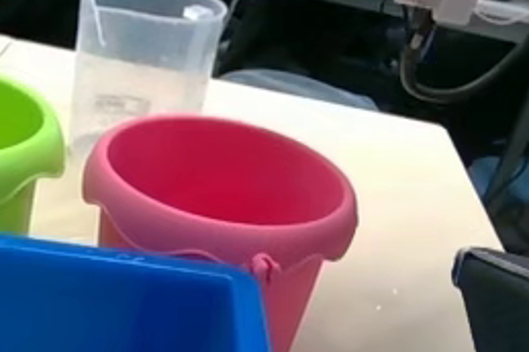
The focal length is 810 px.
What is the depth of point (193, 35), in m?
0.52
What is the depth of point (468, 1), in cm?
30.9
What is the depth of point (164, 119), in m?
0.39
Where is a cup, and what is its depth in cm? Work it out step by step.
Location: (150, 31)
Edge pixels: (77, 63), (209, 75)
Span in the image = sqrt((209 - 77)^2 + (75 - 63)^2) = 133 px
Real span: about 9.0 cm
Depth = focal length * real span / span in the image = 810 * 9.0 / 133 = 54.8 cm
